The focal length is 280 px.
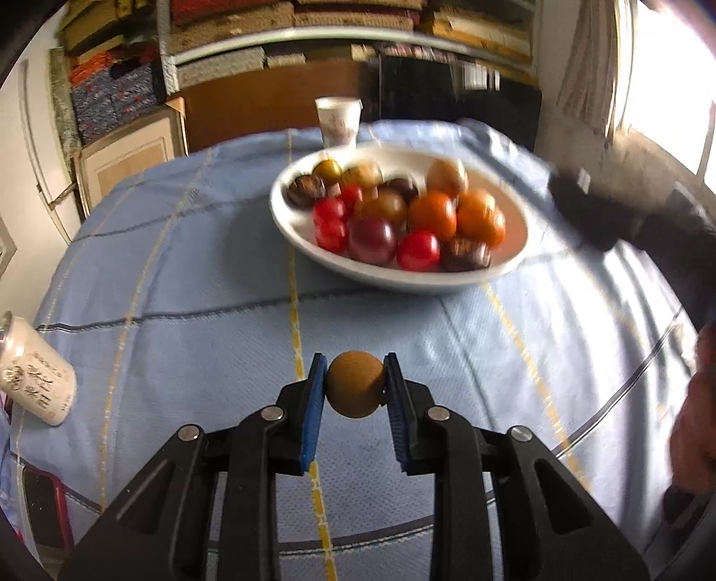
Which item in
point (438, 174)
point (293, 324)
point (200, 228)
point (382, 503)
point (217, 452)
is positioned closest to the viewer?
point (217, 452)

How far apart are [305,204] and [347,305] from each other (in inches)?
4.70

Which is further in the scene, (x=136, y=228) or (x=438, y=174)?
(x=136, y=228)

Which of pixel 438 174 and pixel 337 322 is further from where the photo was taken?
pixel 438 174

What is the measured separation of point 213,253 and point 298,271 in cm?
9.4

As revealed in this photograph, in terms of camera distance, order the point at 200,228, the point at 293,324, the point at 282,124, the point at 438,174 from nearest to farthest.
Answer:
1. the point at 293,324
2. the point at 438,174
3. the point at 200,228
4. the point at 282,124

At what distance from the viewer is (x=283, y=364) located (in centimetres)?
16.9

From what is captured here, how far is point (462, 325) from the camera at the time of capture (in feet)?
0.625

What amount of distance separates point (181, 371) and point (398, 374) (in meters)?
0.151

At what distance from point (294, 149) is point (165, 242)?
281 millimetres

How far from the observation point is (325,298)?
0.204 m

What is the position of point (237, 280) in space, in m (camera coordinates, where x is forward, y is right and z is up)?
(0.215, -0.097, 0.011)

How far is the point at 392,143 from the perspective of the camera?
446 mm

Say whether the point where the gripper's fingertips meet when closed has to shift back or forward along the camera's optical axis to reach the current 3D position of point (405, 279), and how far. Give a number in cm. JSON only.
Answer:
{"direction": "forward", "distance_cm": 4.0}

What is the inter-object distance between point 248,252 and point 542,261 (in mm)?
299

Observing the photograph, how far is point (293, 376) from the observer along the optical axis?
0.163m

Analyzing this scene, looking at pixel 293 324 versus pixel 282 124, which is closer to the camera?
pixel 293 324

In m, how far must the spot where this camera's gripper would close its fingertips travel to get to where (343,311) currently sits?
0.071

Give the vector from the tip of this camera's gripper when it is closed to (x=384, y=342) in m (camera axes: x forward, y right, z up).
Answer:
(0.051, 0.020, 0.003)

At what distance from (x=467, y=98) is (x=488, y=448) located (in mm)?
1477

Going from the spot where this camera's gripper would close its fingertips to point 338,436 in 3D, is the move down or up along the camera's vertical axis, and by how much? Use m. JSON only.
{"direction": "down", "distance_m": 0.045}

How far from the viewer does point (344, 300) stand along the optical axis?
0.669ft

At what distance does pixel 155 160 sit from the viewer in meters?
0.865

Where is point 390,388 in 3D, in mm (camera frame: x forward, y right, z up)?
(100, 14, -36)

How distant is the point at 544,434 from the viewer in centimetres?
13.2

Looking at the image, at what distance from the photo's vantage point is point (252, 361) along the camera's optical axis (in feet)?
0.554

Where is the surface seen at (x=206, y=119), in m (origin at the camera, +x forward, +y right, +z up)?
(0.895, -0.645, 0.765)
